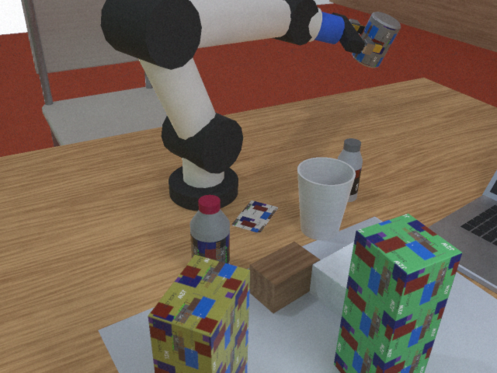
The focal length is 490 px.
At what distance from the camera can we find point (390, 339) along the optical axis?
0.482 meters

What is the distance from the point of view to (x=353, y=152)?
0.864m

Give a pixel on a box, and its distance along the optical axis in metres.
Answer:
(394, 298), 0.461 metres

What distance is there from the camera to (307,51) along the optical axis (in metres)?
4.028

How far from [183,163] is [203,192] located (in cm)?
6.3

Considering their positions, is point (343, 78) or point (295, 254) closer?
point (295, 254)

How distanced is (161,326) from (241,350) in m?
0.125

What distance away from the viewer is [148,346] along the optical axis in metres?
0.615

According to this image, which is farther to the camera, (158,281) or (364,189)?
(364,189)

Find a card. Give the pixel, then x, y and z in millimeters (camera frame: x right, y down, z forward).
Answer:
(255, 216), at (12, 52, 861)

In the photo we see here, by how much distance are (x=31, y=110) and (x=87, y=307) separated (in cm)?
251.8

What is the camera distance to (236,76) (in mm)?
3466

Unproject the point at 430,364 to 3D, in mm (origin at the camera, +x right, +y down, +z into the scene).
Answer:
(223, 217, 601)

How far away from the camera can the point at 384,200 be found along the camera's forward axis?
36.09 inches

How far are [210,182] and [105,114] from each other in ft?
3.184

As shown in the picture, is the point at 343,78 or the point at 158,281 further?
the point at 343,78

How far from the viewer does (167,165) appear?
3.326 ft

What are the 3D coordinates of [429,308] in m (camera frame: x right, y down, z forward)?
(0.180, 0.121, 0.488)

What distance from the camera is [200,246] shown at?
68.5cm
